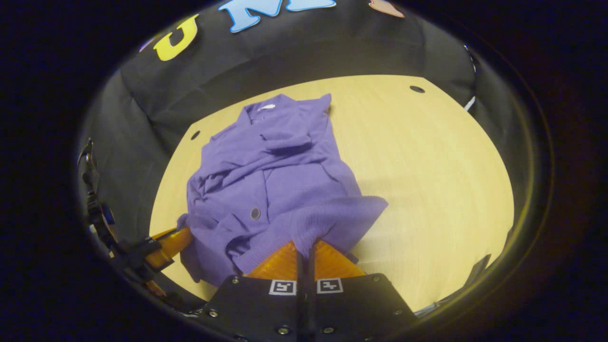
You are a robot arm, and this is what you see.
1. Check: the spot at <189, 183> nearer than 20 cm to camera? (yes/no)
No.
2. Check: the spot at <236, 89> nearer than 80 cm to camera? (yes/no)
Yes.
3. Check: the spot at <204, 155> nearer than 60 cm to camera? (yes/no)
Yes.
